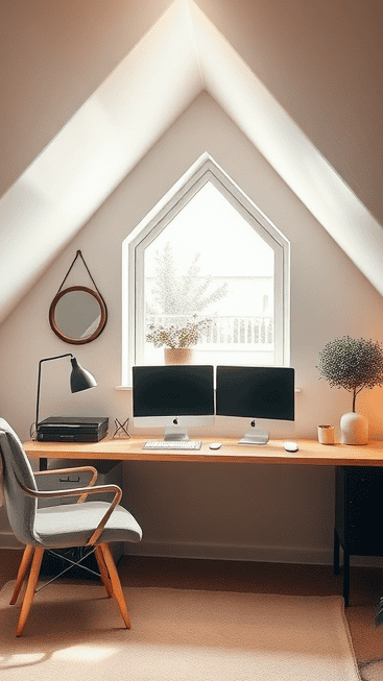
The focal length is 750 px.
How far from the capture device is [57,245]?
4492 millimetres

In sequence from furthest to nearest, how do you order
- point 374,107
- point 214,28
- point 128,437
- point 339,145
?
point 128,437 → point 214,28 → point 339,145 → point 374,107

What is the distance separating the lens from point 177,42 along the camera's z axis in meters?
3.58

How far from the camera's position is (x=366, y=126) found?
86.5 inches

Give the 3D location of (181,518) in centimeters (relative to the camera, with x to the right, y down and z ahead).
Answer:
(-7, 110, 466)

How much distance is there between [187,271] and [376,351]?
1308mm

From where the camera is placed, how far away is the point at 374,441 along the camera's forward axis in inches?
171

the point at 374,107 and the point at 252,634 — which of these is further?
the point at 252,634

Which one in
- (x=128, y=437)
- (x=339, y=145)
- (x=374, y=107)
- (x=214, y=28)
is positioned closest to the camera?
(x=374, y=107)

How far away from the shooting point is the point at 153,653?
330cm

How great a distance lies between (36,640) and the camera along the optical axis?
343 cm

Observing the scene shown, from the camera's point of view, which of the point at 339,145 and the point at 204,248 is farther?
the point at 204,248

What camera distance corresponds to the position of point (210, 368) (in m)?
4.40

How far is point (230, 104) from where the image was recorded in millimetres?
4199

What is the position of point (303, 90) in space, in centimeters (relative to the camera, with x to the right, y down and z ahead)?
(37, -83, 248)

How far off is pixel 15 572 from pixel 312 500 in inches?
70.8

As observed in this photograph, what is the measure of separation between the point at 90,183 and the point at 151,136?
58 centimetres

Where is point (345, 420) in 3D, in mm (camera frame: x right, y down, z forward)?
(863, 449, 4245)

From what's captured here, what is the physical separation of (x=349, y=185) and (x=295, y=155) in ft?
2.52

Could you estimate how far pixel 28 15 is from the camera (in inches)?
86.4

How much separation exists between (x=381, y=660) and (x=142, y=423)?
177cm

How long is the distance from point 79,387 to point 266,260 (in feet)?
4.72

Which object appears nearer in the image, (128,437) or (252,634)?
(252,634)
